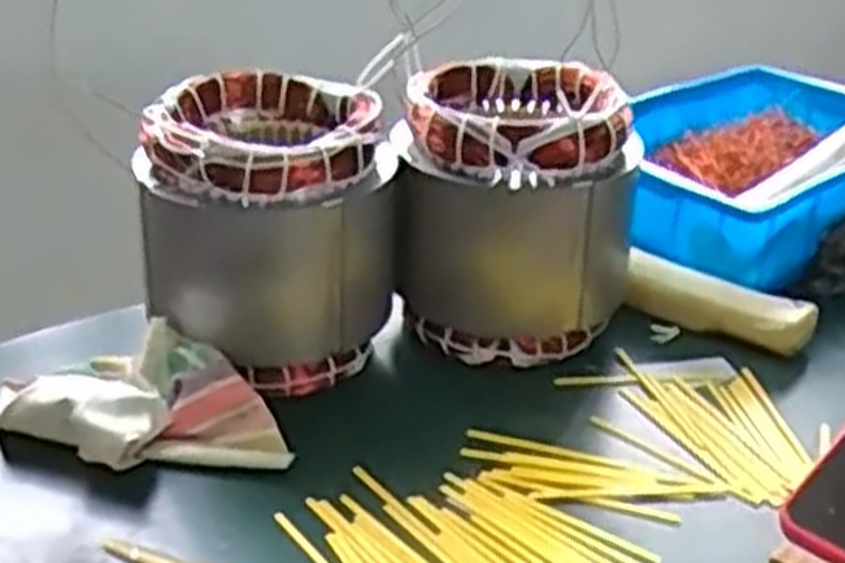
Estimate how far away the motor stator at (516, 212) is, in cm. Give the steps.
Edges: (516, 59), (516, 367)
True size ~ 20.3 cm
Apparent size = 367 - 59 = 308 px
Focal length ~ 1130 px
Distance = focal length * true size / apparent size = 1130 * 20.3 / 308 = 74.5 cm
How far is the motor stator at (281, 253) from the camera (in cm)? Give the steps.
Edges: (263, 70), (263, 395)
True size ~ 20.4 cm
Apparent size = 395 - 70 = 325 px
Distance = focal length * true size / apparent size = 1130 * 20.4 / 325 = 70.9 cm
